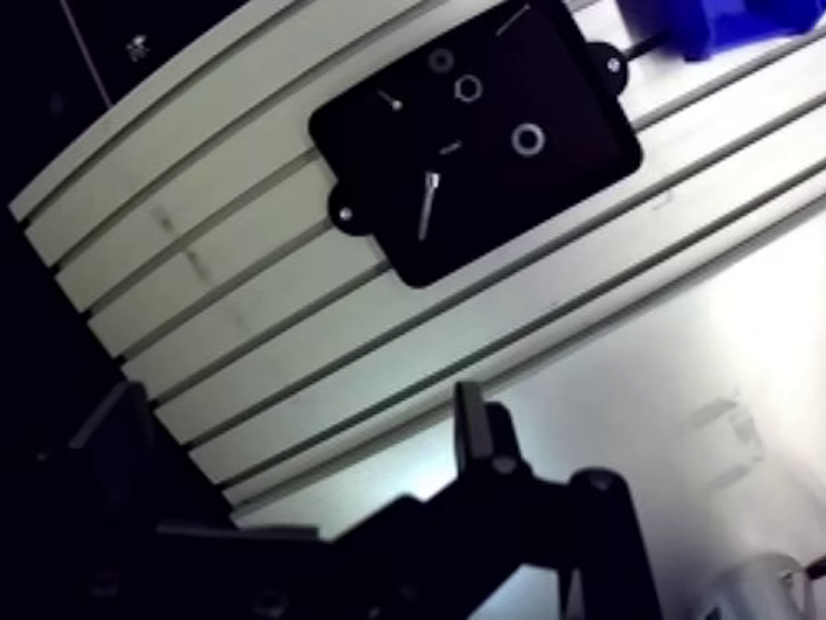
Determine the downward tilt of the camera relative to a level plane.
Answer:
~71 deg
